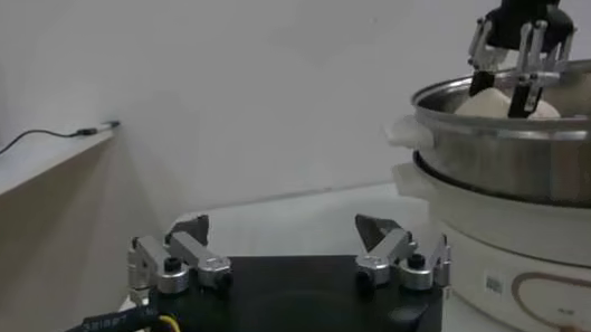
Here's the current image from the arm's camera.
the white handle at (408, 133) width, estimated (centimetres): 5
